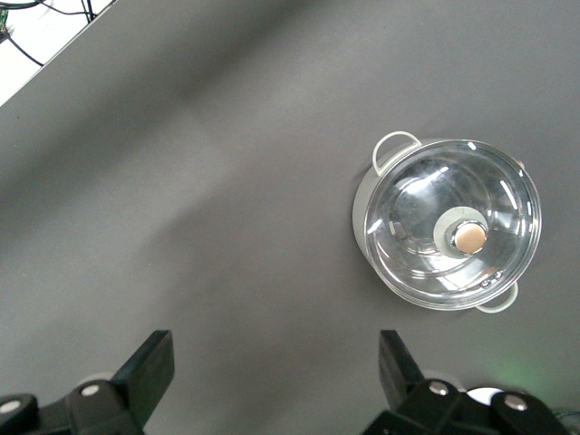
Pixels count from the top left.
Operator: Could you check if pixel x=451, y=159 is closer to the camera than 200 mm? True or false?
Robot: false
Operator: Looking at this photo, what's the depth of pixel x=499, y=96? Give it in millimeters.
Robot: Seen from the camera, pixel x=499, y=96 lies at a depth of 571 mm.
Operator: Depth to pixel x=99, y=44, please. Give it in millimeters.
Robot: The picture puts pixel x=99, y=44 at a depth of 584 mm.
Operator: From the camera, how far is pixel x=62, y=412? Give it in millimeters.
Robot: In this image, the depth of pixel x=62, y=412 is roughly 102 mm.
